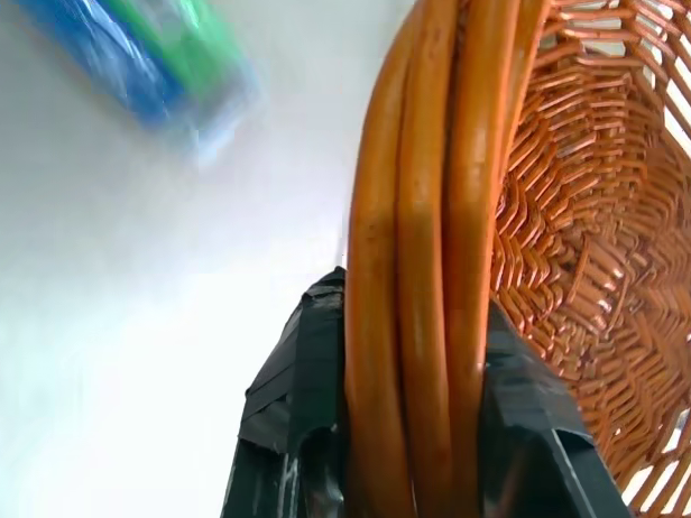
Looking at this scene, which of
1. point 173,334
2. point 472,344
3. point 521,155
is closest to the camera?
point 472,344

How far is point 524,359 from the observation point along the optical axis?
0.214 feet

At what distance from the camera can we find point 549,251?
0.192 metres

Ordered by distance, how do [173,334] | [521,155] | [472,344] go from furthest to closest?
1. [173,334]
2. [521,155]
3. [472,344]

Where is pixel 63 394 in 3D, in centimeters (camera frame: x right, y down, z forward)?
(-12.6, 6.1, 19.4)

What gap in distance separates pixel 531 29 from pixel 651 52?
0.153 metres

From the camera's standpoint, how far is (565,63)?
0.166 m

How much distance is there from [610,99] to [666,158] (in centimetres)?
4.0

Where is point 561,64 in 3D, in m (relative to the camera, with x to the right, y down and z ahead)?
(0.081, -0.073, 0.165)

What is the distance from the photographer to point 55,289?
190mm

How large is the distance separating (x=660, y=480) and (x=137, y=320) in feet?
0.809

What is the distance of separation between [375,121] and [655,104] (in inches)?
7.08

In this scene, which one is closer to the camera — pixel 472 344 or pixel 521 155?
pixel 472 344

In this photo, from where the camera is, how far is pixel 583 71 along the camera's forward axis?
16.9 centimetres

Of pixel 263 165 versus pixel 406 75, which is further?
pixel 263 165

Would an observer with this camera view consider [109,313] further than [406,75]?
Yes

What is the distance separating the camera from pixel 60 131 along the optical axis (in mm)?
186

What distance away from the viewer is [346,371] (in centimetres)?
6.2

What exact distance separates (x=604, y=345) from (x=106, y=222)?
0.237 m

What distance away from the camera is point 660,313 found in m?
0.205

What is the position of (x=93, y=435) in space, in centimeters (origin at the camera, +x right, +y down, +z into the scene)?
(-11.7, 8.2, 20.2)

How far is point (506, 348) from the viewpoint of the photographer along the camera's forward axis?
67 mm

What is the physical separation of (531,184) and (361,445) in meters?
0.151
